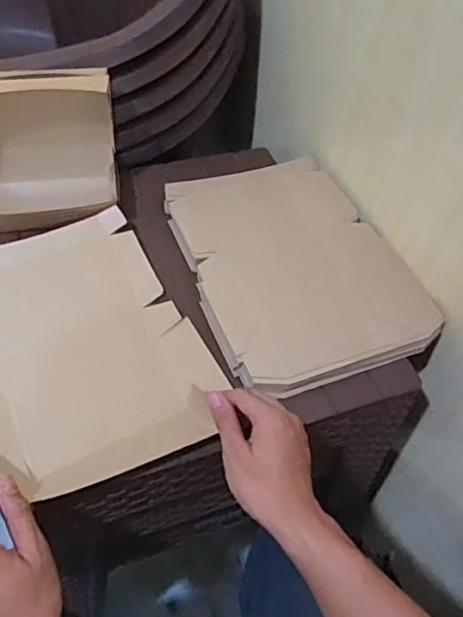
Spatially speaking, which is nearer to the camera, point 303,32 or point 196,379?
point 196,379

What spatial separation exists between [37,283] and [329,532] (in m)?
0.417

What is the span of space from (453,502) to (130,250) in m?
0.526

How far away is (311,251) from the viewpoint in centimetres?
70.0

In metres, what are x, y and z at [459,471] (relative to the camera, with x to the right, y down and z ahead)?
(0.284, 0.200, 0.725)

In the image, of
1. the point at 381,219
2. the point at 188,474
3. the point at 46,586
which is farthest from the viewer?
the point at 381,219

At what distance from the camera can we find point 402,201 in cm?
67.5

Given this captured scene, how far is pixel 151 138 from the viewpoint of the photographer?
2.720 ft

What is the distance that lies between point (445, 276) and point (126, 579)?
0.801m

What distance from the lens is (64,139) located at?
72.8 cm

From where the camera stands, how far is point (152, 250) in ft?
2.297

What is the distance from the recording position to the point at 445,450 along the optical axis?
0.740 metres

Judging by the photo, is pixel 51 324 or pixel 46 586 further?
pixel 51 324

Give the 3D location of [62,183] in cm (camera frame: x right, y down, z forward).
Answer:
(-23.6, -17.4, 75.0)

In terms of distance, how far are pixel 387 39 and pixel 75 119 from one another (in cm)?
40.3

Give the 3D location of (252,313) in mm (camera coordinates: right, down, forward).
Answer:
(24, 5, 636)

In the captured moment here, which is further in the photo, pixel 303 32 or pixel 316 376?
pixel 303 32

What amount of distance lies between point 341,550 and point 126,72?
0.620 meters

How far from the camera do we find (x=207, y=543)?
115.8cm

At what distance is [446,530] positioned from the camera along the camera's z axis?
785 millimetres

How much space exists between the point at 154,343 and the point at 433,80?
1.366 ft

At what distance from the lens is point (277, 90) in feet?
2.897

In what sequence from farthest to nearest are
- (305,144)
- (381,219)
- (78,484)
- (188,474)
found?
(305,144)
(381,219)
(188,474)
(78,484)
